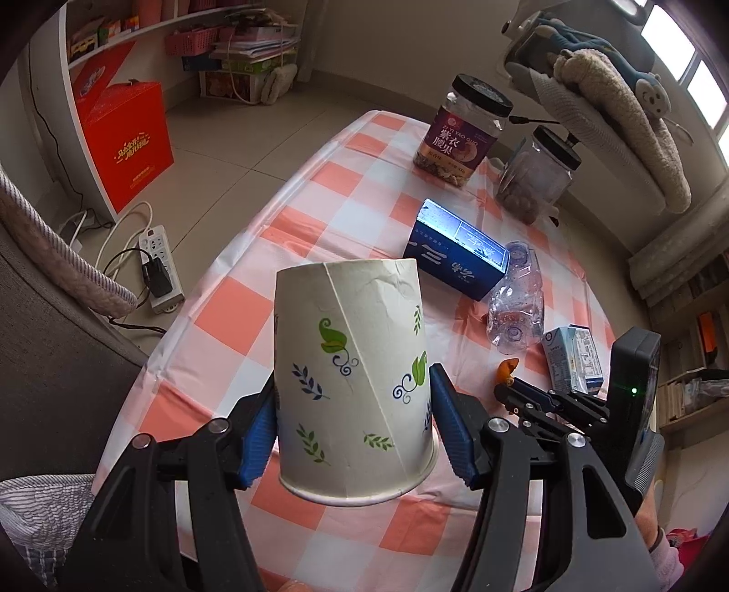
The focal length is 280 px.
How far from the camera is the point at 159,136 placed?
532mm

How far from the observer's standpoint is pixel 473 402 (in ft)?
0.295

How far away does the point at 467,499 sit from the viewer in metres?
0.202

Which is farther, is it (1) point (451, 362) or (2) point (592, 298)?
(2) point (592, 298)

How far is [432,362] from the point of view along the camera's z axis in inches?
10.27

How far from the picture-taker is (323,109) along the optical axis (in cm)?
95.1

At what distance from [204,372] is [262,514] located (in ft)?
0.419

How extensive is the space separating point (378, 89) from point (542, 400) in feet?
4.386

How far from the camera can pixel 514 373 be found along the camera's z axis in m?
0.280

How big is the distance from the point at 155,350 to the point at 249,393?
99mm

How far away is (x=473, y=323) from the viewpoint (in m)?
0.295

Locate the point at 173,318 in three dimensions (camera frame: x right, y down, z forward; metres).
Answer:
(-0.372, 0.033, 0.474)

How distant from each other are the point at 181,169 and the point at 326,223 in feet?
2.214

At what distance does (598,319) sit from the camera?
14.51 inches

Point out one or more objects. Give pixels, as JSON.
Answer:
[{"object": "red box", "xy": [122, 141]}]

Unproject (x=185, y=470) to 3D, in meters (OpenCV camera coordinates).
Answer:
(-0.052, 0.050, 0.060)

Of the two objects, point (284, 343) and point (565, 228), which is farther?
point (565, 228)

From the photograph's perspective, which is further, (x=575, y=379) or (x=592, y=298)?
(x=592, y=298)
